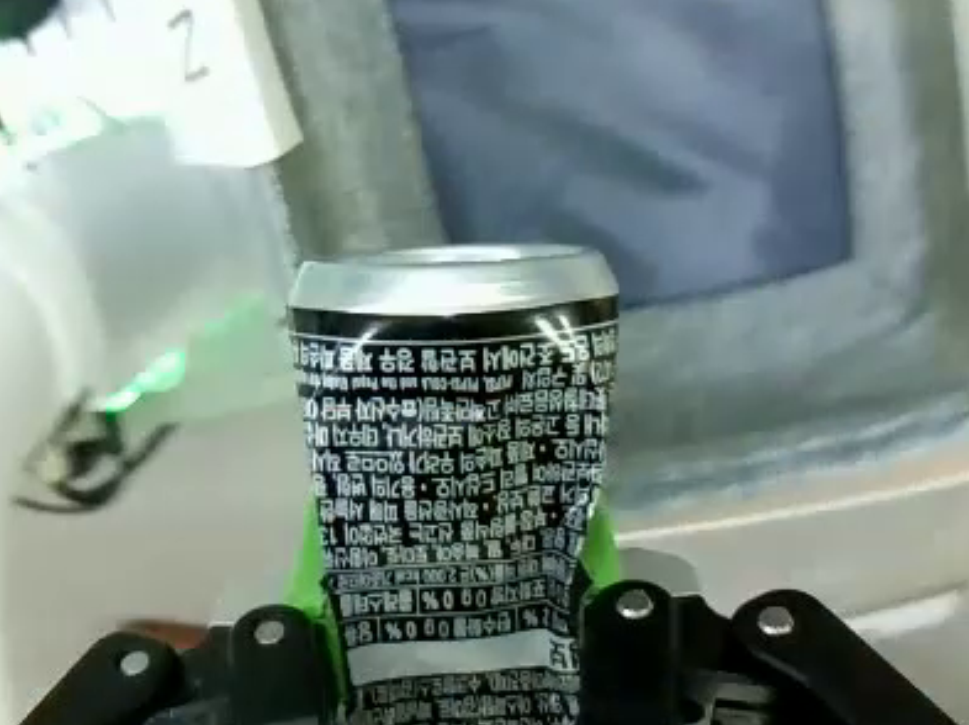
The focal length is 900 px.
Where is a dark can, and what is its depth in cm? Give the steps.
Pixel: (452, 366)
Opposite edges: (320, 533), (589, 521)
Apparent size = sqrt((589 - 320)**2 + (533 - 521)**2) = 269 px
Real size ~ 3.5 cm
Depth = focal length * real size / apparent size = 900 * 3.5 / 269 = 11.7 cm
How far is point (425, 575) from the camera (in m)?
0.11
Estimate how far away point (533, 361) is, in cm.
10.9
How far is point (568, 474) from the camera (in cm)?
11.2
